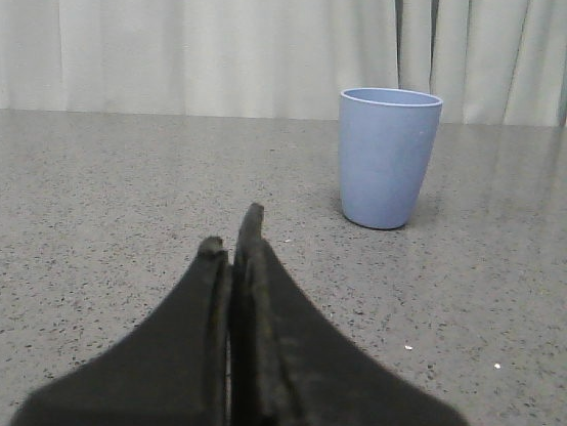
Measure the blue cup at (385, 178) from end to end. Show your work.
Physical size ≈ 12.1 cm
Opposite edges: (383, 229), (391, 89)
Apparent size = √((391 - 383)² + (229 - 89)²) = 140 px
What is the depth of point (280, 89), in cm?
78.8
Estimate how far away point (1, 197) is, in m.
0.45
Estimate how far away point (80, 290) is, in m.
0.31
